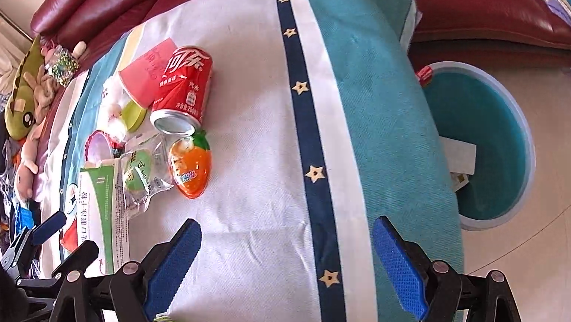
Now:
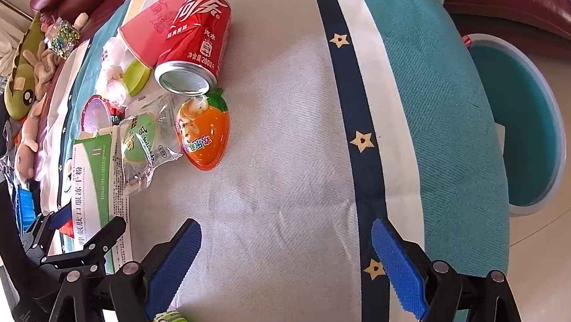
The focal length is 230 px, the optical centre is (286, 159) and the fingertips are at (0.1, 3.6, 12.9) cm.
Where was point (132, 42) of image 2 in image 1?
[130, 87]
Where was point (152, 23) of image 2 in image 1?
[147, 70]
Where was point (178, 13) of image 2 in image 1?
[168, 64]
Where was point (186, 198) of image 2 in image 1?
[176, 221]
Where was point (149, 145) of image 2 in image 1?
[146, 177]
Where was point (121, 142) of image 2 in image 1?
[122, 173]
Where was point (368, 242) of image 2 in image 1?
[321, 256]
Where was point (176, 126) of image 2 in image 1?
[168, 162]
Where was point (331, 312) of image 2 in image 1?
[296, 316]
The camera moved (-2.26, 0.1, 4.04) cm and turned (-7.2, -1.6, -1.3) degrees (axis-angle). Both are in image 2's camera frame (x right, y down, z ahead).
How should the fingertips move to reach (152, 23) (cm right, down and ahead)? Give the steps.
In image 1: (147, 70)
Lens distortion: too large to triangulate
Depth ≈ 18.2 cm
Right of the camera ≈ -14.3 cm
Down from the camera ≈ -14.4 cm
Offset = (right, down, depth) - fingertips = (-14.3, -14.4, 18.2) - (0.1, 3.6, 12.9) = (-14.4, -18.0, 5.3) cm
Between the fingers? no
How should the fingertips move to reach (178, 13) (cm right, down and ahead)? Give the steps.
In image 1: (168, 64)
Lens distortion: too large to triangulate
Depth ≈ 17.1 cm
Right of the camera ≈ -10.4 cm
Down from the camera ≈ -14.0 cm
Offset = (right, down, depth) - fingertips = (-10.4, -14.0, 17.1) - (0.1, 3.6, 12.9) = (-10.5, -17.6, 4.2) cm
Between the fingers? no
